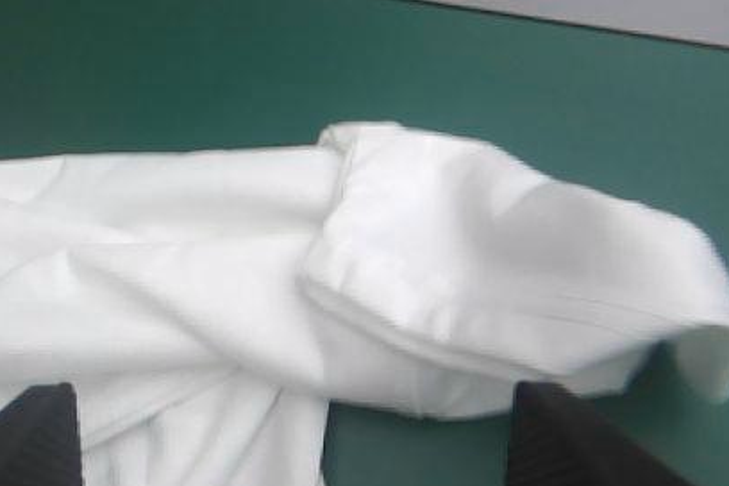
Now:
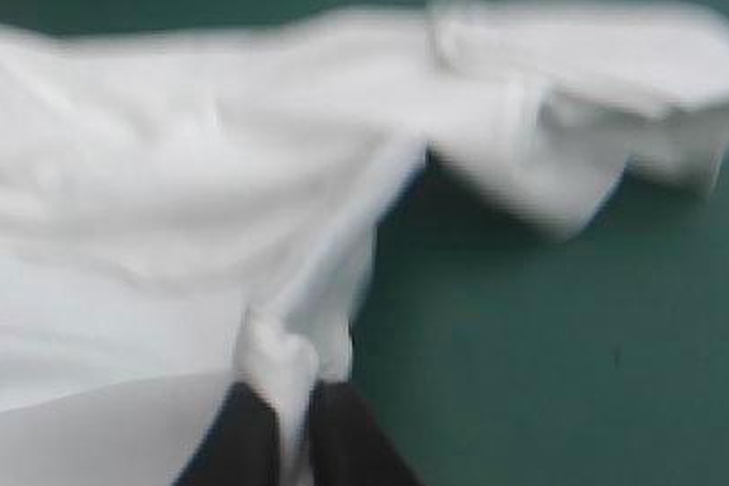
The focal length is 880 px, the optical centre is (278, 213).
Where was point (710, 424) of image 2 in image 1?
out of view
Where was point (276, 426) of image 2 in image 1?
on the gripper
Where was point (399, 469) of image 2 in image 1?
on the gripper
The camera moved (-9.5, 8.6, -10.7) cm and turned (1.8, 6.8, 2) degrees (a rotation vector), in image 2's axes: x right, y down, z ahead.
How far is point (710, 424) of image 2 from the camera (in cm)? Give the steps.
Match in image 1: out of view, so can't triangulate
Depth ≈ 36.9 cm
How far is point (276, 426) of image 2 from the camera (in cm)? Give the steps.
Match in image 1: it moves with the camera, so can't triangulate
Depth ≈ 10.5 cm
